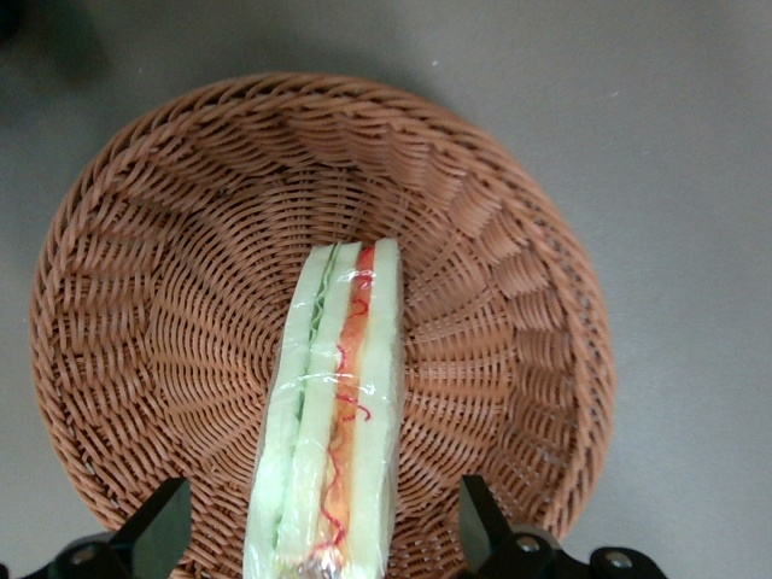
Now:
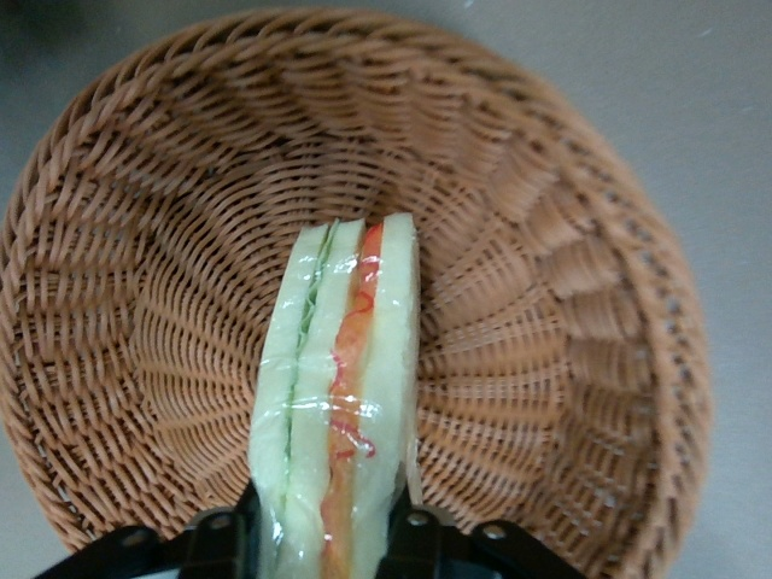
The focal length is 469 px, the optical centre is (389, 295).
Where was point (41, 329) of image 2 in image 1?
[74, 326]
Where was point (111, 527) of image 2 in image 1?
[131, 496]
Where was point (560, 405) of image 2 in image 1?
[509, 384]
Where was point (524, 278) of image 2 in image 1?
[479, 281]
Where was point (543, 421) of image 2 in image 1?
[495, 397]
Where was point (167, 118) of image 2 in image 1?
[190, 152]
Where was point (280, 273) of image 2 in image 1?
[281, 278]
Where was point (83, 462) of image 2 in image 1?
[107, 441]
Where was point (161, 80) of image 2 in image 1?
[191, 124]
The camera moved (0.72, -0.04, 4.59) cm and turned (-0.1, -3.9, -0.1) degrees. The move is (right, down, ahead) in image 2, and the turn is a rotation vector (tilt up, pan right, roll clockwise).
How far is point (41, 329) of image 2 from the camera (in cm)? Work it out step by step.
Match in image 1: (74, 326)
Lens distortion: small
Corrected for the turn = (74, 326) rotated by (0.1, 3.9, 0.1) degrees = (118, 323)
Shift in x = 118 - 41 = 77 px
Pixels from centre = 118 - 389 = -271 px
Depth = (focal length × move right - pixels from centre × move ahead) / shift = (469 × 0.72 - (-271) × 4.59) / 77 = (337.68 - (-1243.89)) / 77 = 1581.57 / 77 = 20.5 cm
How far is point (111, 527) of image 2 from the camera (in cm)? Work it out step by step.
Match in image 1: (131, 496)
Lens distortion: small
Corrected for the turn = (131, 496) rotated by (0.1, 3.9, 0.1) degrees = (171, 488)
Shift in x = 171 - 111 = 60 px
Pixels from centre = 171 - 389 = -218 px
Depth = (focal length × move right - pixels from centre × move ahead) / shift = (469 × 0.72 - (-218) × 4.59) / 60 = (337.68 - (-1000.62)) / 60 = 1338.3 / 60 = 22.3 cm
